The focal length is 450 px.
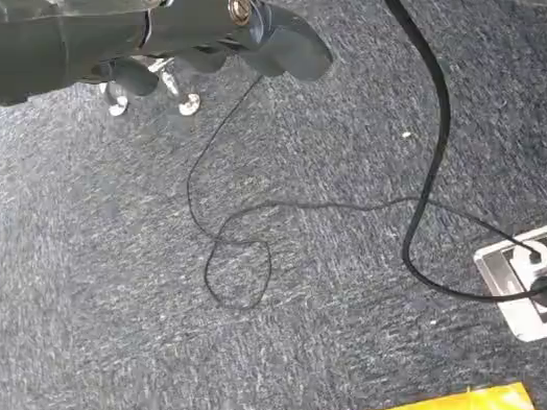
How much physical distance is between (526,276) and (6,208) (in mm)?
996

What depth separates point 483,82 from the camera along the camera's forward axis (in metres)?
0.668

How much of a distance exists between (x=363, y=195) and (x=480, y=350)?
248mm

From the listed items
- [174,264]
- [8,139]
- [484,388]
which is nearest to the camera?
[484,388]

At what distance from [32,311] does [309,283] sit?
0.554 metres

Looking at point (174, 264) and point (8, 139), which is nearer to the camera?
point (174, 264)

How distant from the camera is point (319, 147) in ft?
2.412

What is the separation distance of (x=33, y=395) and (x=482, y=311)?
0.736 meters

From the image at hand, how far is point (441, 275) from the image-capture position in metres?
0.591

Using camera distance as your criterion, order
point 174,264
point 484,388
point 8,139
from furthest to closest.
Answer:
point 8,139 > point 174,264 > point 484,388

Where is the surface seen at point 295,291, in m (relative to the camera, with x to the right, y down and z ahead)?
(0.030, 0.126, 0.656)

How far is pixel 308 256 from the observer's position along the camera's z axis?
670 millimetres

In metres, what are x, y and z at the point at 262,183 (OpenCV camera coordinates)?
(-0.021, -0.036, 0.750)

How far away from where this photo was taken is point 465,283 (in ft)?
1.898

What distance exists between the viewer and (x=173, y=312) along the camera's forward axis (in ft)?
2.331

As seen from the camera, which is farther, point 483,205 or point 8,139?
point 8,139

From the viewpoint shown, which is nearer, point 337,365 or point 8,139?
point 337,365

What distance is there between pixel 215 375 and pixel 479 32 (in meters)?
0.636

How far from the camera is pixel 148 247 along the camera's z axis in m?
0.779

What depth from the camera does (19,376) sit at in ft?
2.549

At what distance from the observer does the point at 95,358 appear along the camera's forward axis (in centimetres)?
73.0

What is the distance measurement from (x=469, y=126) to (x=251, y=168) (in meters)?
0.331

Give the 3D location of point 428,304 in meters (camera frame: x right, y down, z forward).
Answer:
(0.192, 0.125, 0.588)
